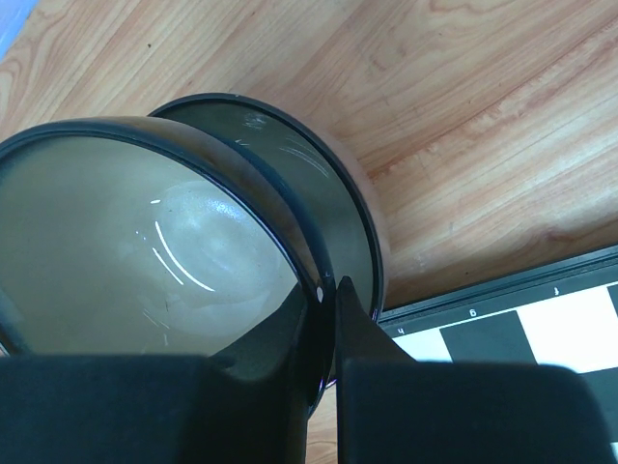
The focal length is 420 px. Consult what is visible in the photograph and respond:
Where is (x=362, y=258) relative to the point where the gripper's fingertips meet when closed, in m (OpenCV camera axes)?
(0.014, -0.008, 0.012)

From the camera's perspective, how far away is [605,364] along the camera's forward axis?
16.4 centimetres

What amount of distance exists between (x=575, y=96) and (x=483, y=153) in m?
0.04

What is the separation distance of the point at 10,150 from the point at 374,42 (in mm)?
145

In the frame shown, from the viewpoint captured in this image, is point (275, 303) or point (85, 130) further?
point (275, 303)

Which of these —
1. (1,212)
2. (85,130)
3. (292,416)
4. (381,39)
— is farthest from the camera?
(381,39)

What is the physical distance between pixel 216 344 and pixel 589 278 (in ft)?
0.51

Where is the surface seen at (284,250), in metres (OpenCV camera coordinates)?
(-0.006, 0.005, 0.110)

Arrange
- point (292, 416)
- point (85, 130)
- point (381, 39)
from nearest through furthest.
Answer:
point (292, 416) < point (85, 130) < point (381, 39)

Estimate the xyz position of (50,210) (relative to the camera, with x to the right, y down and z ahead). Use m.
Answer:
(-0.088, -0.007, 0.150)

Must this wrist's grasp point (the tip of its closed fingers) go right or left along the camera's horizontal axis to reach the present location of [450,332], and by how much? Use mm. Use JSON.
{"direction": "right", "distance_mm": 59}

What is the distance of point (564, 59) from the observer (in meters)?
0.16

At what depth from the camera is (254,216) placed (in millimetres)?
109

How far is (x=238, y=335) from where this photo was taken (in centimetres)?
17.4

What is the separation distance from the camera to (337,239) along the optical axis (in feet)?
0.50

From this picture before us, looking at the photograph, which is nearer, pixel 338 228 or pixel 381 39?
pixel 338 228

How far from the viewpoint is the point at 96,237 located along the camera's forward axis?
0.533 feet

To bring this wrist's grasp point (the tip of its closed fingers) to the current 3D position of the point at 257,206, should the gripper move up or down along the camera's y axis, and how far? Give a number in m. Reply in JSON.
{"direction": "up", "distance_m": 0.025}

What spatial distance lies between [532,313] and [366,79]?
129 mm

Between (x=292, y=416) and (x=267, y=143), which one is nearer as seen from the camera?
(x=292, y=416)

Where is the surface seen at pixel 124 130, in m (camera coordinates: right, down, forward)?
(-0.048, -0.026, 0.112)

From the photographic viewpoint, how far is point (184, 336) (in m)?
0.18

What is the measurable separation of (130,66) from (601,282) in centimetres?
26.4

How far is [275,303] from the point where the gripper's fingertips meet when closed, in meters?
0.03

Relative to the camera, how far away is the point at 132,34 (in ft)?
0.79

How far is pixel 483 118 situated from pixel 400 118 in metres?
0.04

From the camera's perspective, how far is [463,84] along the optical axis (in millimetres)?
176
